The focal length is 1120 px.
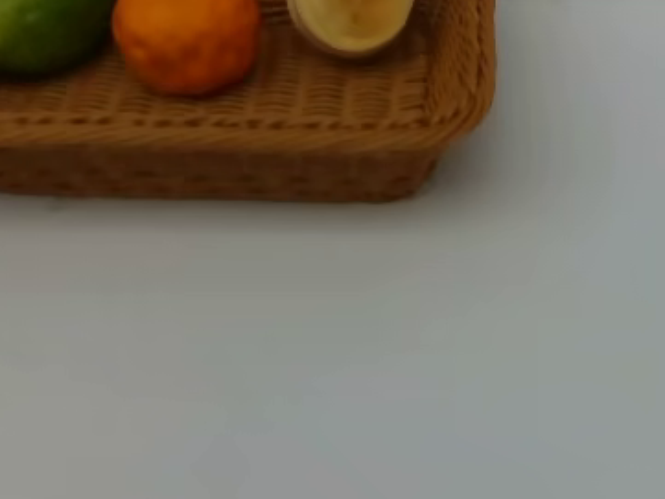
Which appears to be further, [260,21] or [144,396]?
[260,21]

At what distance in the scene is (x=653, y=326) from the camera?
20.56 inches

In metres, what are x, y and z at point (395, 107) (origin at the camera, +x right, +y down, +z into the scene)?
(0.036, -0.082, 0.653)

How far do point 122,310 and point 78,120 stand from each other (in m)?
0.093

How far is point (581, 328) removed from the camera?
524mm

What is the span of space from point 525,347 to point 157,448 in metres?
0.172

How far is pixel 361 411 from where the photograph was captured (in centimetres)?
49.4

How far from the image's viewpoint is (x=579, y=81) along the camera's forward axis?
2.189 ft

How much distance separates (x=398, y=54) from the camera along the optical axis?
2.270 feet

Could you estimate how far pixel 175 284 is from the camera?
0.558 metres

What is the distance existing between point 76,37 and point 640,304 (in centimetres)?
35.3

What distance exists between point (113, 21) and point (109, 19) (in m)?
0.043

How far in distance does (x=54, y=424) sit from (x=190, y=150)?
143mm

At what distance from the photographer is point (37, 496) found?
0.470 meters

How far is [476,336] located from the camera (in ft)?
1.717

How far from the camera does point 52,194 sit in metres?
0.609

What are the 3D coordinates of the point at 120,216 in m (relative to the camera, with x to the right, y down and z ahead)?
(-0.109, -0.017, 0.596)

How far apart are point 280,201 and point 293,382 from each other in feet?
0.414

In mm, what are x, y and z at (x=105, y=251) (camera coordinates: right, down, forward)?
(-113, 1, 576)

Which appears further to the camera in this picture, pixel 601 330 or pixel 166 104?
pixel 166 104

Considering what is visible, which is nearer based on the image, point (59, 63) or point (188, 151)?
point (188, 151)
